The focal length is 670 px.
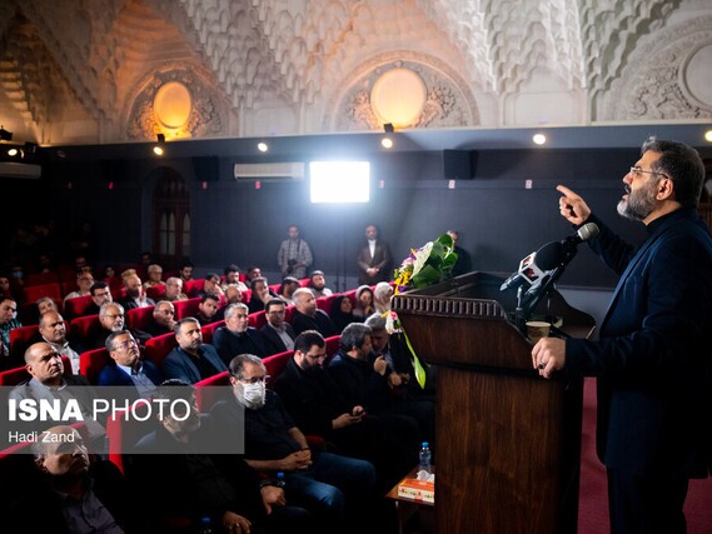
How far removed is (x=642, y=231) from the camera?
9.40m

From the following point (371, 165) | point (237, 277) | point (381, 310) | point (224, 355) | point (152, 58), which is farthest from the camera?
point (152, 58)

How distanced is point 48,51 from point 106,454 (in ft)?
41.9

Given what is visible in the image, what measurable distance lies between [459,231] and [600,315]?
254 centimetres

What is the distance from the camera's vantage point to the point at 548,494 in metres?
1.79

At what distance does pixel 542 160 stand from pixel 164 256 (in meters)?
8.10

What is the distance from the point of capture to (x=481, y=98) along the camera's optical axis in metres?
10.6

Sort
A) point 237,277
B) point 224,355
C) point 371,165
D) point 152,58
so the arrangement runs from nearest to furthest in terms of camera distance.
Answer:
point 224,355 → point 237,277 → point 371,165 → point 152,58

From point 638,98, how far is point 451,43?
9.92 feet

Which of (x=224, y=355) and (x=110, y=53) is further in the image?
(x=110, y=53)

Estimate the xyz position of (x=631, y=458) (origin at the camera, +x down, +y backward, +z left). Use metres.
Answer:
(0.52, -1.79, -0.74)

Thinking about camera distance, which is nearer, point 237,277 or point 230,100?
point 237,277

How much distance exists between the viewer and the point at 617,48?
9.32m

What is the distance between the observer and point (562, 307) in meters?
2.30

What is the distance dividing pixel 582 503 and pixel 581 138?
22.0ft

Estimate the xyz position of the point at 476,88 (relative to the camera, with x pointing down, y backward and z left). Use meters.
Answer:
(-2.86, -10.62, -1.92)

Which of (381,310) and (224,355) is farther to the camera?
(381,310)

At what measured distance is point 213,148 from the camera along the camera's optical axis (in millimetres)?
12602

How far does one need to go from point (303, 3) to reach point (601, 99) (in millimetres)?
4954

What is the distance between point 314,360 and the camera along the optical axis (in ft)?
15.6

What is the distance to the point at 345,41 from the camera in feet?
37.7

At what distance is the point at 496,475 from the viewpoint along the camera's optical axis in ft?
6.06

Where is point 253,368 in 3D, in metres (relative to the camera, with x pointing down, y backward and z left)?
(0.61, -4.06, 0.62)
